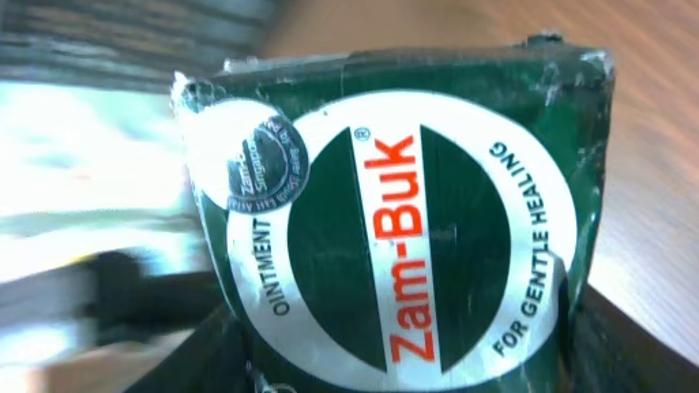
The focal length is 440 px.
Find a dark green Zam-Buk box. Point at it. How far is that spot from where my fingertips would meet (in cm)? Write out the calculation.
Where the fingertips would meet: pixel (391, 308), depth ≈ 9.5 cm
Dark green Zam-Buk box: pixel (398, 167), depth ≈ 6.7 cm
Ahead = object depth − fingertip depth = 6.7 − 9.5 = -2.8 cm
Right of the fingertips ≈ 0.1 cm
Down from the fingertips ≈ -3.2 cm
Distance = √(ahead² + right² + down²) = √((-2.8)² + 0.1² + (-3.2)²) = 4.3 cm
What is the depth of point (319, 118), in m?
0.065
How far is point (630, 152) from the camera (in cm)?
25.2
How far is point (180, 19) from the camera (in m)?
0.473
